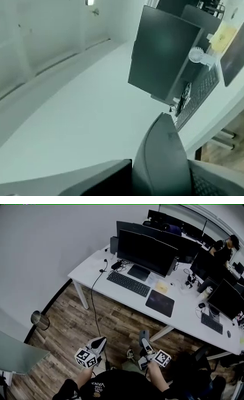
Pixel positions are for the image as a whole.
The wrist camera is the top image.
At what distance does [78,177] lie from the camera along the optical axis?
7.3 centimetres

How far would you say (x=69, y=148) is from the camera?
5.316 ft

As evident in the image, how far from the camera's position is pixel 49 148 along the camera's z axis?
62.02 inches

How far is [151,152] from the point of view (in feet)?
0.30

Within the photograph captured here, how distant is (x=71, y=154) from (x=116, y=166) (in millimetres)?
1719

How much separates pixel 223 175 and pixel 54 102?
7.413 ft

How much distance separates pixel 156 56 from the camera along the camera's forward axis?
2.259 feet

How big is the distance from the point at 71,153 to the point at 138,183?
1727 mm

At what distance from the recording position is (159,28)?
1.916 ft

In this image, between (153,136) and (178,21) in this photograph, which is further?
(178,21)

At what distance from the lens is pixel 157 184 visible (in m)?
0.08

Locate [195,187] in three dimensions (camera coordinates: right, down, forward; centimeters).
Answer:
(4.7, 6.3, 7.2)

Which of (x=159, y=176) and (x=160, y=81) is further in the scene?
(x=160, y=81)

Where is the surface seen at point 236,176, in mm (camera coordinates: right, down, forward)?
(63, 47, 52)

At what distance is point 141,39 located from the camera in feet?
2.18

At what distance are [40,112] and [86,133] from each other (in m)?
0.77

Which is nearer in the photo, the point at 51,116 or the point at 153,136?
the point at 153,136
